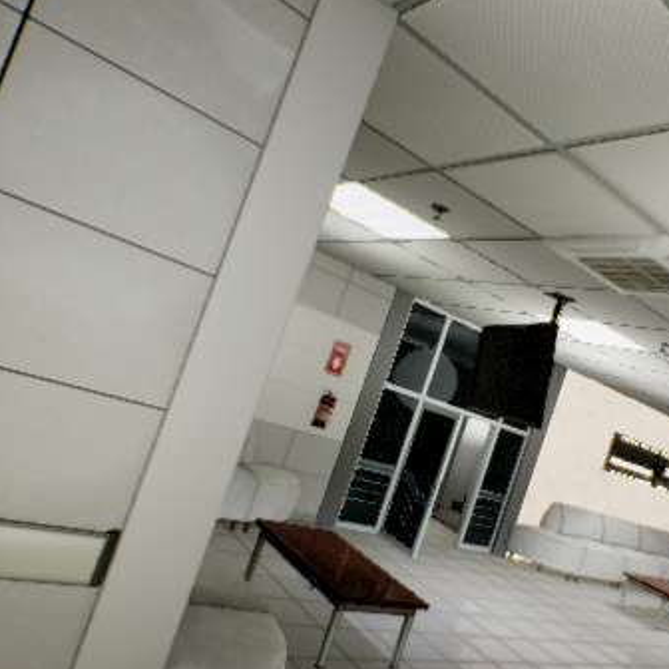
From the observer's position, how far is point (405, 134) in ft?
11.6

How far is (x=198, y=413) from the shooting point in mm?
2324

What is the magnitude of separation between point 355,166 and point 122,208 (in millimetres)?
2470

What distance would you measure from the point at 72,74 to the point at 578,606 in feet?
28.1

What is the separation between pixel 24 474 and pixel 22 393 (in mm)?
256

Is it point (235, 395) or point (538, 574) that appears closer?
point (235, 395)

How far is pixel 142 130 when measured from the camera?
2.19 meters

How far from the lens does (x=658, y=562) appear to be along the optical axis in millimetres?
10557

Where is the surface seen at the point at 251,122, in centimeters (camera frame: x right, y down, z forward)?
(-26, -72, 234)

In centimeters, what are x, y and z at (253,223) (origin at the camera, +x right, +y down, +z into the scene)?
(-26, -38, 234)

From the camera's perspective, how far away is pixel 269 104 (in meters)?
2.36

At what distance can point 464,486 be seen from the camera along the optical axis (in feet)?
44.5

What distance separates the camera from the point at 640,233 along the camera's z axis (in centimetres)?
354

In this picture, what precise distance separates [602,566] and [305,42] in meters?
9.95

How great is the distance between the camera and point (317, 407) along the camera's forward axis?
26.7ft

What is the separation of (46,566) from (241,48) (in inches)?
70.7

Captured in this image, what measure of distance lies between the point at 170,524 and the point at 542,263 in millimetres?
3609

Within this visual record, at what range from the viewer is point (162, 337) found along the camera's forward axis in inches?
89.7

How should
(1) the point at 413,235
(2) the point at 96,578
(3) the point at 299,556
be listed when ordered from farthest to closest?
(1) the point at 413,235 → (3) the point at 299,556 → (2) the point at 96,578

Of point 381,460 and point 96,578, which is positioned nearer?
point 96,578

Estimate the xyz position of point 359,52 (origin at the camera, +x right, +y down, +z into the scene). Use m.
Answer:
(0.12, -1.04, 2.45)

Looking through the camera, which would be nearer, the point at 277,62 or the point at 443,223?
the point at 277,62

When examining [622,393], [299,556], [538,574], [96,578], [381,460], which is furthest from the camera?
[622,393]
